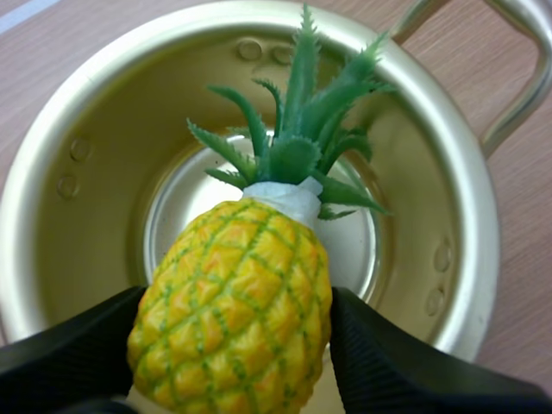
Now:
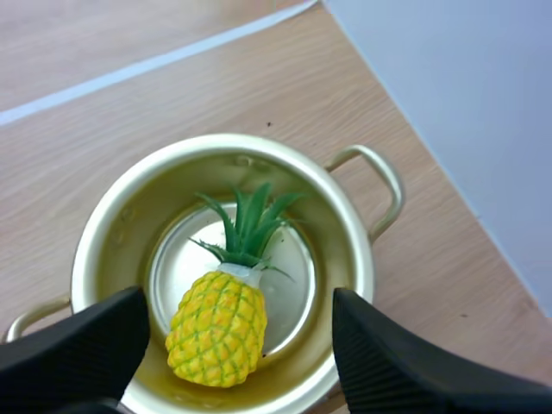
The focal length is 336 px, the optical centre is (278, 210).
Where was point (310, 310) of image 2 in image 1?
[378, 276]
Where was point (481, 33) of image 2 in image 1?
out of view
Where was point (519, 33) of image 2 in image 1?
out of view
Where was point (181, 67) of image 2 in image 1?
out of view
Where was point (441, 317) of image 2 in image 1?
out of view
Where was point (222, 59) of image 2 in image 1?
out of view
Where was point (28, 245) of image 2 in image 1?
out of view
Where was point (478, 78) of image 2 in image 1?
out of view
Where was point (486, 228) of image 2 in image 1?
out of view
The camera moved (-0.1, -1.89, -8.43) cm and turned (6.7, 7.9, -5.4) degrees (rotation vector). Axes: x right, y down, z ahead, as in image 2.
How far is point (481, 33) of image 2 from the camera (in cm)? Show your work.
Match in image 1: out of view, so can't triangulate
Depth ≈ 21.7 cm
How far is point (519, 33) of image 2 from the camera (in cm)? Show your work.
Match in image 1: out of view, so can't triangulate
Depth ≈ 19.7 cm
